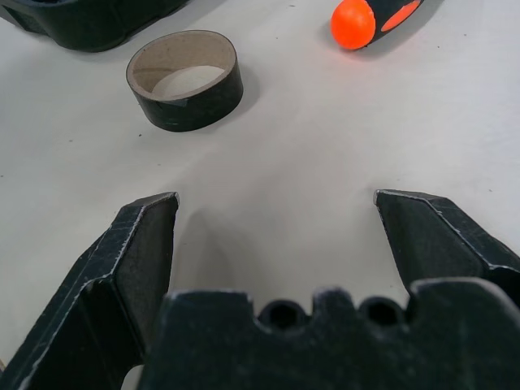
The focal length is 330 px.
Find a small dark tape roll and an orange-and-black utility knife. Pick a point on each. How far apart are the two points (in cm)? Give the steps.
Small dark tape roll: at (188, 111), depth: about 12.5 cm
Orange-and-black utility knife: at (360, 22), depth: about 13.2 cm
Offset in the image plane: about 7.8 cm
Depth offset = 13.2 - 12.5 = 0.7 cm
Distance = sqrt(offset in the image plane^2 + depth offset^2) = sqrt(7.8^2 + 0.7^2) = 7.8 cm
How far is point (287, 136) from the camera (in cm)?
12.4
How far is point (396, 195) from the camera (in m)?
0.088
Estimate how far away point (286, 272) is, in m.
0.096
